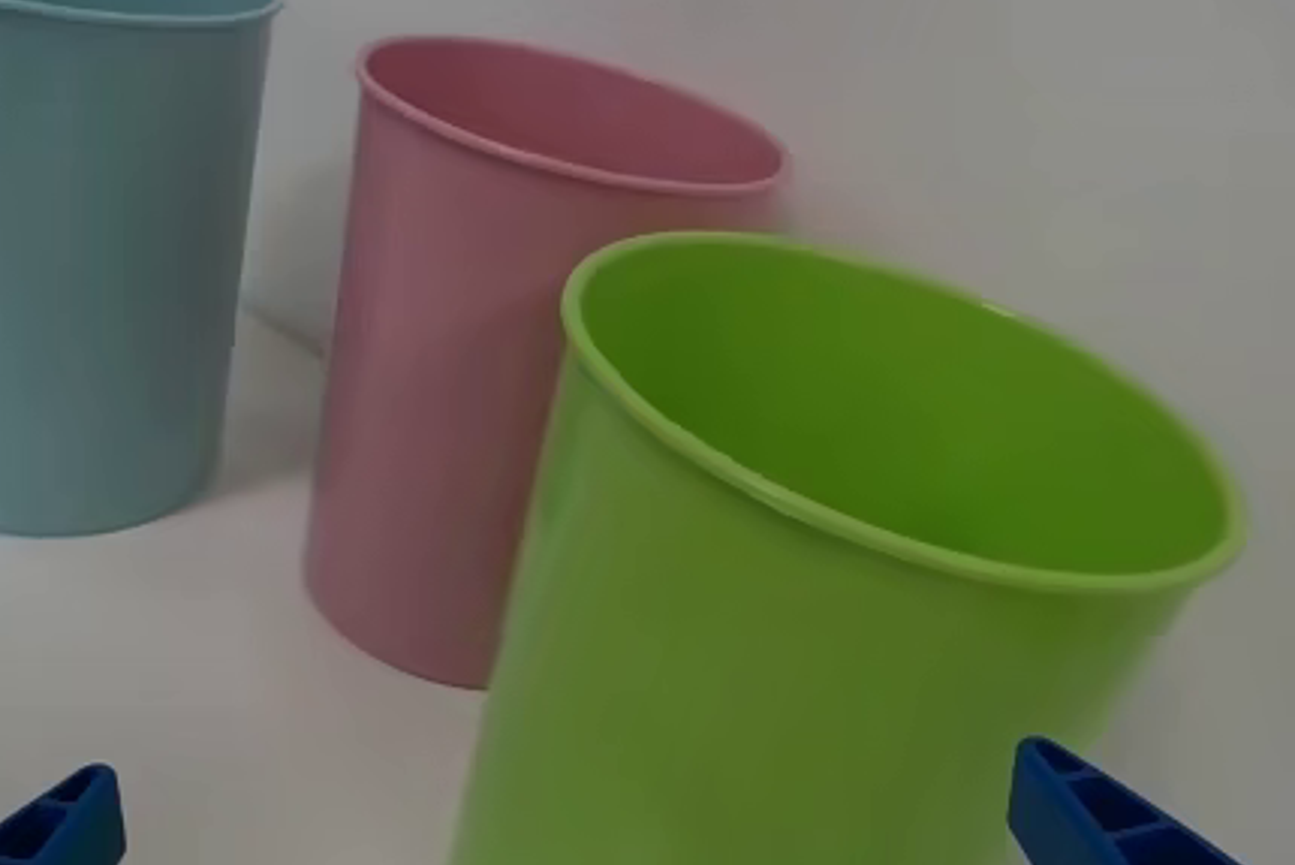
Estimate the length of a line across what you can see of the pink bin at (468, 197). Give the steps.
Physical size ≈ 26.4 cm
Edge pixels: (432, 675), (585, 61)
Apparent size = sqrt((585 - 432)^2 + (675 - 61)^2) = 633 px
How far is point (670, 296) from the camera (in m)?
0.334
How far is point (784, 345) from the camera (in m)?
0.358
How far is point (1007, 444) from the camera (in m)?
0.340
